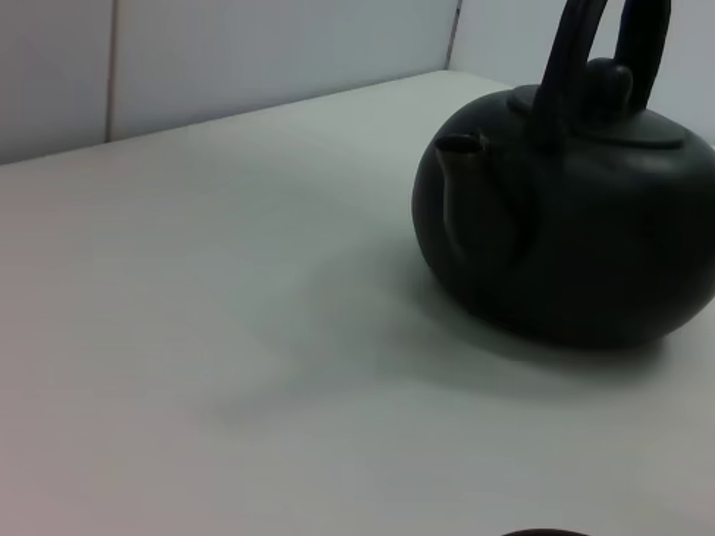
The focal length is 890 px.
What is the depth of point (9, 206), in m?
0.398
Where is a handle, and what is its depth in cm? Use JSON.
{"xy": [576, 27], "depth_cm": 31.8}
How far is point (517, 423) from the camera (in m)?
0.309
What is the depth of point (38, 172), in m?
0.436
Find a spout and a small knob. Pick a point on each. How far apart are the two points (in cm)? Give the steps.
Spout: at (469, 193), depth: about 30.3 cm
Small knob: at (610, 78), depth: about 35.1 cm
Gap across the image: about 7.7 cm
Depth gap = 35.1 - 30.3 = 4.8 cm
Distance = sqrt(gap across the image^2 + depth gap^2) = sqrt(7.7^2 + 4.8^2) = 9.1 cm
